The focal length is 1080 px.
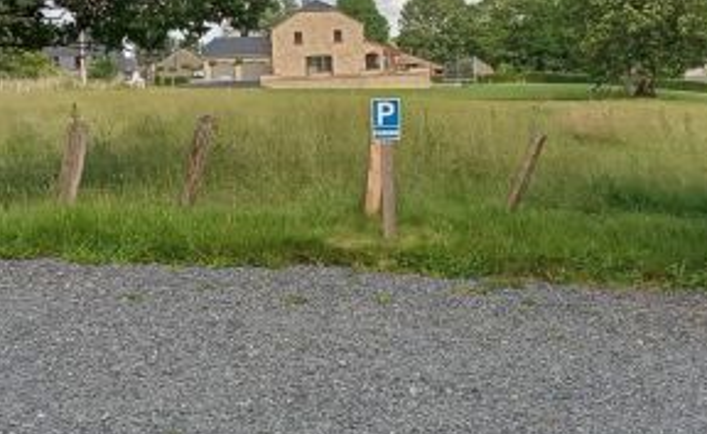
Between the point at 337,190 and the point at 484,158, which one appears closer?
the point at 337,190

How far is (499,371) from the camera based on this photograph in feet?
21.1

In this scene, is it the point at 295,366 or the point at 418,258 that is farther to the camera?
the point at 418,258

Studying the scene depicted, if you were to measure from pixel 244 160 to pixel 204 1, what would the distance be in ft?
6.56

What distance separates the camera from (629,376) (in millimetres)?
6313

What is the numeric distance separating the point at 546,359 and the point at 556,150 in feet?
28.7

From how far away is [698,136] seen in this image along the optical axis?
18.3 meters

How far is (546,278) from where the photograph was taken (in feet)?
29.8

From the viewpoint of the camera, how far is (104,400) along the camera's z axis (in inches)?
230

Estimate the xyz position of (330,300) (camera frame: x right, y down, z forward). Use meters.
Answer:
(-0.16, 0.62, 8.22)

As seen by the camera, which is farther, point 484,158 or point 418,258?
point 484,158

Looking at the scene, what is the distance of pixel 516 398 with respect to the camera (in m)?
5.91

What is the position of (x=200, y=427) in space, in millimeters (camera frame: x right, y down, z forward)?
(-732, 1012, 5414)

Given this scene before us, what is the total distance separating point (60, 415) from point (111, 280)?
3230 millimetres

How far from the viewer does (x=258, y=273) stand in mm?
9111

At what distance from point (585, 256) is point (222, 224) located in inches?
129

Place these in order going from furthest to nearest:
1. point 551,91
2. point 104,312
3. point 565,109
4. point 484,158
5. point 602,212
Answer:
point 551,91
point 565,109
point 484,158
point 602,212
point 104,312

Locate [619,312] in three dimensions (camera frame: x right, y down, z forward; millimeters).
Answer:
(1978, 707, 7944)

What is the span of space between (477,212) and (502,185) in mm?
2206

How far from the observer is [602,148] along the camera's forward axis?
52.8 ft

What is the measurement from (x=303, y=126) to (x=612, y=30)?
3850 cm

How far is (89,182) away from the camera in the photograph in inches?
496

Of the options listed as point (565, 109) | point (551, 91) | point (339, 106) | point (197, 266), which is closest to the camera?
point (197, 266)
